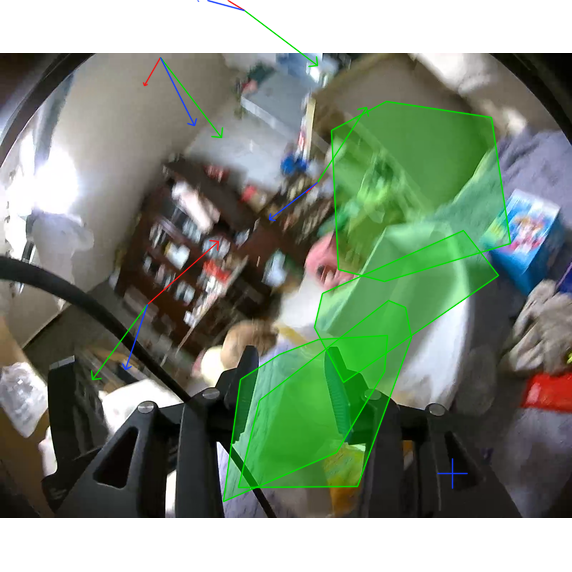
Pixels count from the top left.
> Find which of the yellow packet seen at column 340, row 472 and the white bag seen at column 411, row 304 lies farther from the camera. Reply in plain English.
I'd go with the white bag.
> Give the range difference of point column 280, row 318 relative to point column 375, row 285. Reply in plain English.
Point column 280, row 318 is farther by 5.6 ft.
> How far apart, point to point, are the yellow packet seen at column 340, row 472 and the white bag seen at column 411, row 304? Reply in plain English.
Somewhere around 0.8 ft.
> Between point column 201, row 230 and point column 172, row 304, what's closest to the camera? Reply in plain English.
Point column 201, row 230 is the nearer one.
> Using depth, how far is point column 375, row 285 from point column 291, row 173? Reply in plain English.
Somewhere around 7.3 ft.
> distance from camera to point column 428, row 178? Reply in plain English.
Around 1.4 ft.
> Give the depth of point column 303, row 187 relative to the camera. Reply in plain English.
Close to 7.0 ft.
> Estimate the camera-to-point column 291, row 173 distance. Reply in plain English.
That's 6.9 ft.
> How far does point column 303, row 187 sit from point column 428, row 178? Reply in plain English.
Roughly 6.3 ft in a straight line.
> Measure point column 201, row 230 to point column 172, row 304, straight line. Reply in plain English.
It's about 3.9 ft.
